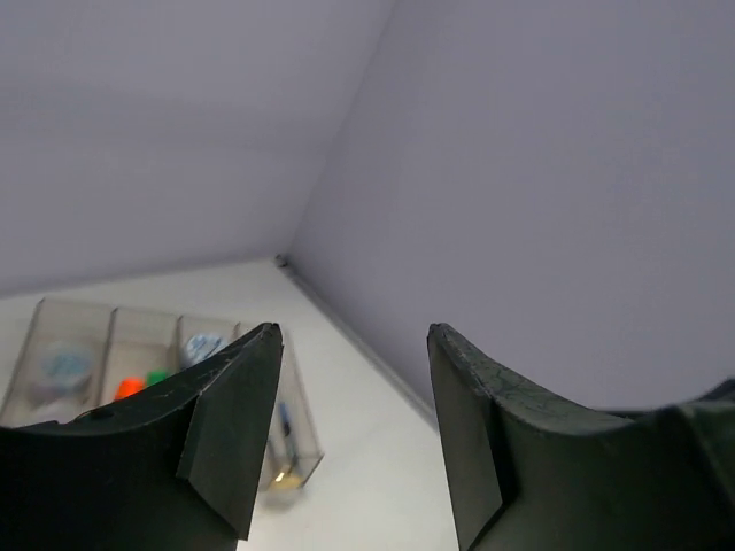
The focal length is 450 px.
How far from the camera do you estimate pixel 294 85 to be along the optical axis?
28.21 inches

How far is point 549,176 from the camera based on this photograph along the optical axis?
2.110 ft

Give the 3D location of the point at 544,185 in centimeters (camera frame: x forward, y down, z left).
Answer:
(65.0, -14.1, -25.3)

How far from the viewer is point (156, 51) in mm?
538

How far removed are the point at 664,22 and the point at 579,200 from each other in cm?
22.6

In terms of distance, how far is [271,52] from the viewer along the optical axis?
2.126 feet

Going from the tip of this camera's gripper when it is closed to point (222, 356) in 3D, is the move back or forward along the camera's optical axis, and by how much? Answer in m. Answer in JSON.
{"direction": "back", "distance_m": 0.039}

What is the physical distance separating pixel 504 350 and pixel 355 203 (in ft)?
1.261

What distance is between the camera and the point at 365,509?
1.878 feet

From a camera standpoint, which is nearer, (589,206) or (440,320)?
(589,206)

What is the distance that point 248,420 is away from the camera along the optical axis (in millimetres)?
111

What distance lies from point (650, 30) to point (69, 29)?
26.14 inches

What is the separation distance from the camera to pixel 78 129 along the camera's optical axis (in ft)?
1.750

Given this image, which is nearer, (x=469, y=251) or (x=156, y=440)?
(x=156, y=440)

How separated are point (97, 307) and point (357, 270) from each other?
0.458 metres

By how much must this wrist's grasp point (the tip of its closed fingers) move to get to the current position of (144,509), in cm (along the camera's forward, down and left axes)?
(-8.5, 1.7, 2.7)

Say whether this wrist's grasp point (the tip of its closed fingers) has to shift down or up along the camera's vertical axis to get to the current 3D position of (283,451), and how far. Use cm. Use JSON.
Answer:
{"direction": "down", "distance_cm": 20.4}

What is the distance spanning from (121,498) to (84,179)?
2.094 feet

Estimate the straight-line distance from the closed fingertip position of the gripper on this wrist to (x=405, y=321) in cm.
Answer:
69.0

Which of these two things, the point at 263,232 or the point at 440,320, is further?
the point at 263,232

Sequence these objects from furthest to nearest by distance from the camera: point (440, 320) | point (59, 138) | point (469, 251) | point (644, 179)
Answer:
1. point (440, 320)
2. point (469, 251)
3. point (644, 179)
4. point (59, 138)

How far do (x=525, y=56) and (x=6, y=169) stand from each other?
678mm

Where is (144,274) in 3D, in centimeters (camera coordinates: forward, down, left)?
(73.6, -1.2, 37.3)

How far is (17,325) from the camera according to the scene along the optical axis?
56.3 cm

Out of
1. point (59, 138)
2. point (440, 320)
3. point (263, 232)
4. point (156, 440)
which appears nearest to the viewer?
point (156, 440)

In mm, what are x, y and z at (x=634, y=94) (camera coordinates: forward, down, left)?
(565, -238, -335)

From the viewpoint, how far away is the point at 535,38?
2.051 ft
